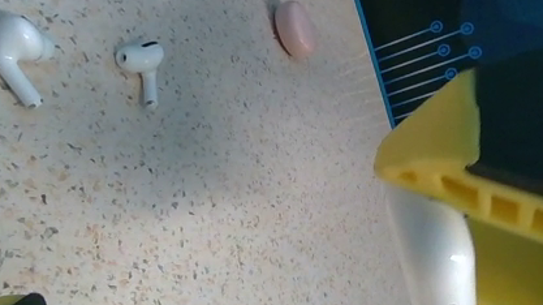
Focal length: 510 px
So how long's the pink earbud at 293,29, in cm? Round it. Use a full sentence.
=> The true length of the pink earbud at 293,29, not its pixel size, is 5 centimeters.
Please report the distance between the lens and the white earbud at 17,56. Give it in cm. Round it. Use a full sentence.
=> The z-distance from the camera to the white earbud at 17,56 is 18 centimeters.
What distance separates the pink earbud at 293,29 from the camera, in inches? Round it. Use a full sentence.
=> From where the picture was taken, the pink earbud at 293,29 is about 16 inches away.
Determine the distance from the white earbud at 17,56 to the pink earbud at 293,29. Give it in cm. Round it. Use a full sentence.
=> The actual distance between the white earbud at 17,56 and the pink earbud at 293,29 is close to 26 centimeters.
